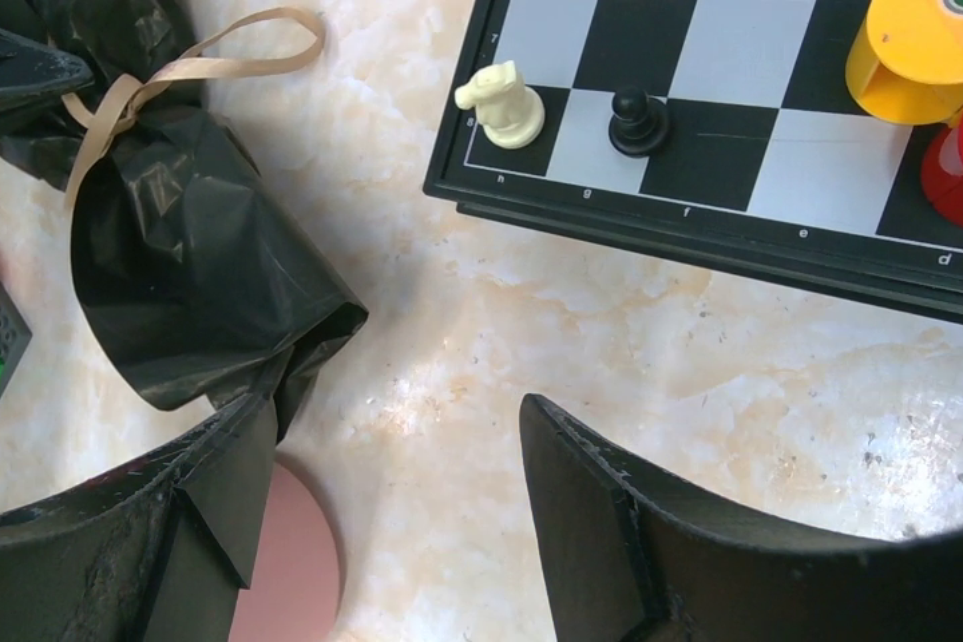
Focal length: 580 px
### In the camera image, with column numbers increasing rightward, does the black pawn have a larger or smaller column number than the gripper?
Larger.

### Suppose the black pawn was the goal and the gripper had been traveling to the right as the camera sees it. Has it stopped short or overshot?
Stopped short.

